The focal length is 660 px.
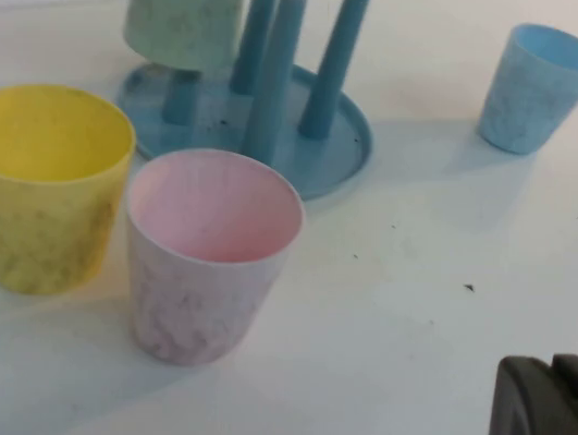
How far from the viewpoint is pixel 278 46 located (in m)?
0.400

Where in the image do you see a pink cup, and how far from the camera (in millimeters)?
(211, 252), 343 millimeters

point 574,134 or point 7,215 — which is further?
point 574,134

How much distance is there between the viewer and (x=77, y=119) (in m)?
0.338

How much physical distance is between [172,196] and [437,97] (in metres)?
0.364

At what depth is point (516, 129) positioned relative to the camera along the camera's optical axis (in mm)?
547

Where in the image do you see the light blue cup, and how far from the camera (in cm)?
(539, 86), 51.9 cm

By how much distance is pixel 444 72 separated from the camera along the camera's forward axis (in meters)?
0.648

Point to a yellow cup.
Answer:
[39,185]

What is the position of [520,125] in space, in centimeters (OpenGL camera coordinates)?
(18.9, 7.5, -54.4)

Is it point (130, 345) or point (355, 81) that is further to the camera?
point (355, 81)

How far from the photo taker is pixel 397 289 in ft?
1.320

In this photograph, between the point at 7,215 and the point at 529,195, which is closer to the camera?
the point at 7,215

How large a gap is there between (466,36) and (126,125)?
0.506 metres

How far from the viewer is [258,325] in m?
0.355

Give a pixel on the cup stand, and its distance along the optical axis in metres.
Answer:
[320, 148], 0.495 metres

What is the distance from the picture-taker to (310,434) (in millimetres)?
312

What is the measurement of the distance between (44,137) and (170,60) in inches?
4.84

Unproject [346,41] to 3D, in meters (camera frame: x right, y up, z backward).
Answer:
(0.040, 0.120, -0.457)

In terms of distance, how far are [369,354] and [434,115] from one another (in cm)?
28.9

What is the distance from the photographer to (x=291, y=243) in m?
0.283
